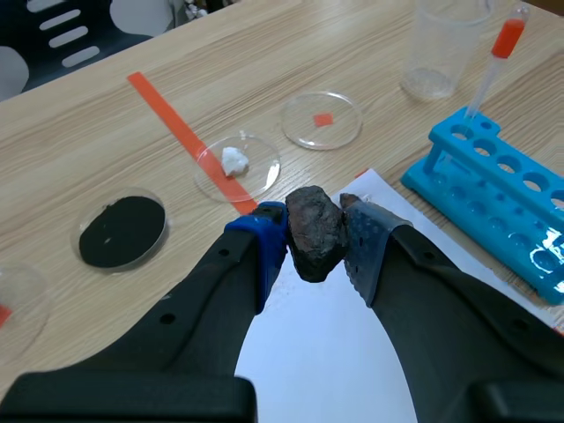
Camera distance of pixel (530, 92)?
41.3cm
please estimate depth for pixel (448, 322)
8.1cm
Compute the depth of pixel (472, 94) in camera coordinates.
41.4cm
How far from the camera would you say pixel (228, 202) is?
34.4cm
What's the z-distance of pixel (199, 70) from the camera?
46.6cm
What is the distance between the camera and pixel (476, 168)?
26.6cm
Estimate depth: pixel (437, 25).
35.1cm
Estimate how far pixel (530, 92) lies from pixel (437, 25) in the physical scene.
15.9cm
